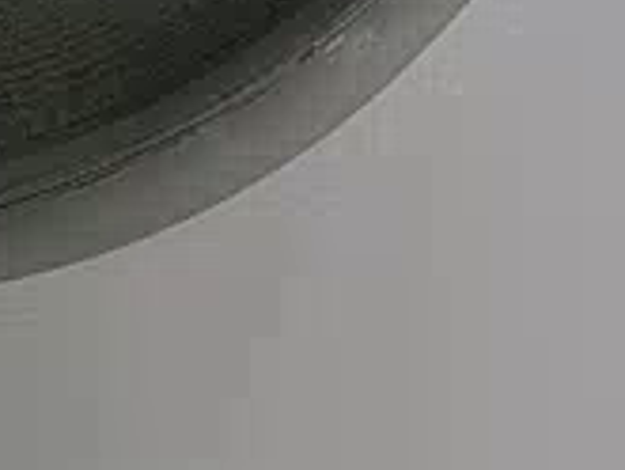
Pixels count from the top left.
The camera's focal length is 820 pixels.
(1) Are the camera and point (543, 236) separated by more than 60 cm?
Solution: No
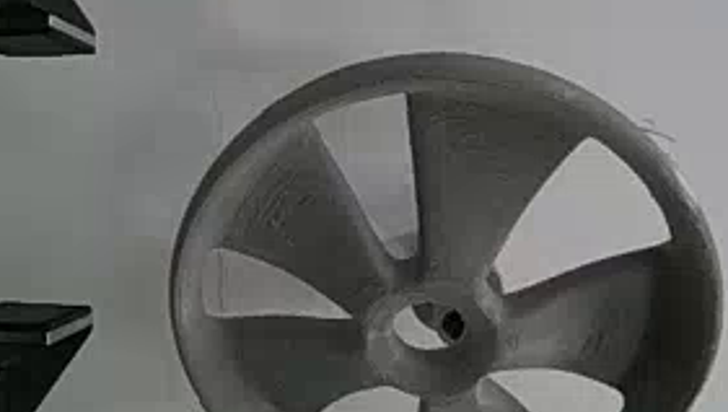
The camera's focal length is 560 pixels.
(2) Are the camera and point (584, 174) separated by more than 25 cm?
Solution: Yes
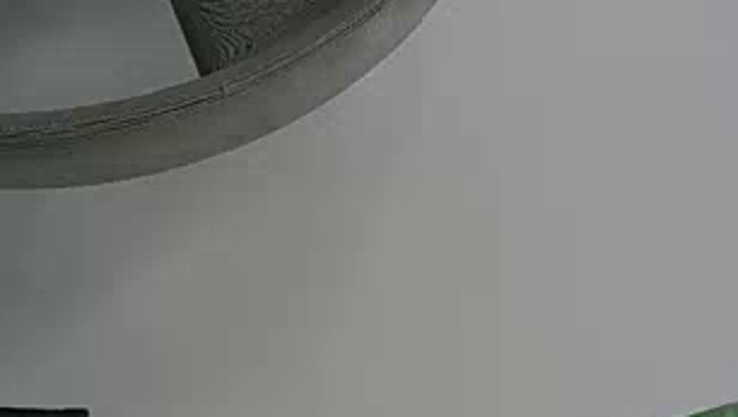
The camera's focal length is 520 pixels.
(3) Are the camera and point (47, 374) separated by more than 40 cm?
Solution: No
